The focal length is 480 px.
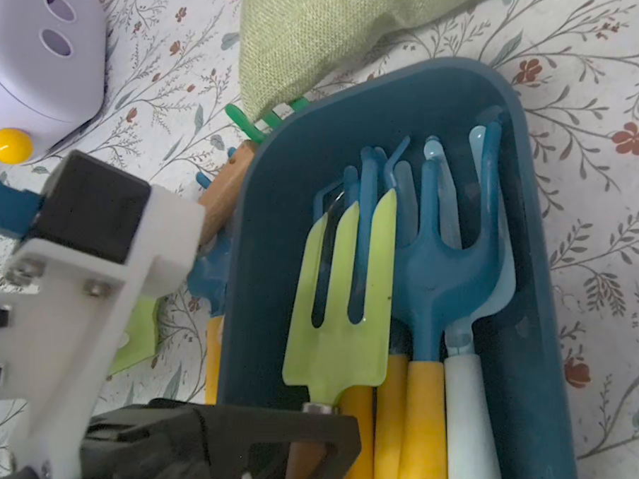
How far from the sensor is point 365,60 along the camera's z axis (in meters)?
0.349

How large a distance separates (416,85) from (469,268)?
0.091m

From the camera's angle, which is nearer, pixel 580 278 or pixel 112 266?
pixel 112 266

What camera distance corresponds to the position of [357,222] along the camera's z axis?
256 mm

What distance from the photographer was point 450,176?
10.35 inches

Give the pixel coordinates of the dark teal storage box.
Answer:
[536,323]

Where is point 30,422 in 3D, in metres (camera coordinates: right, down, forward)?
(-0.077, 0.047, 0.156)

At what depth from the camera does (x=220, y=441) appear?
15.4cm

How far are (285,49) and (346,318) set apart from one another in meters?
0.147

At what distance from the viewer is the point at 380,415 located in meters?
0.237

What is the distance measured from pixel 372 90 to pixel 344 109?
0.022 metres

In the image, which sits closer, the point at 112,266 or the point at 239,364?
the point at 112,266

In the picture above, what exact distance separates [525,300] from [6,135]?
489mm

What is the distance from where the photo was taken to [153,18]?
1.829ft

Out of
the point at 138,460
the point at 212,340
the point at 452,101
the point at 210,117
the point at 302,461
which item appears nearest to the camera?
the point at 138,460

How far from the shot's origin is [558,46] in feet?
0.840

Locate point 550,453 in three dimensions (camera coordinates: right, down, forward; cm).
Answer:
(10.5, 9.1, 20.0)

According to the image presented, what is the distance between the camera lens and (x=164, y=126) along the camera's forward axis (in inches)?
18.91
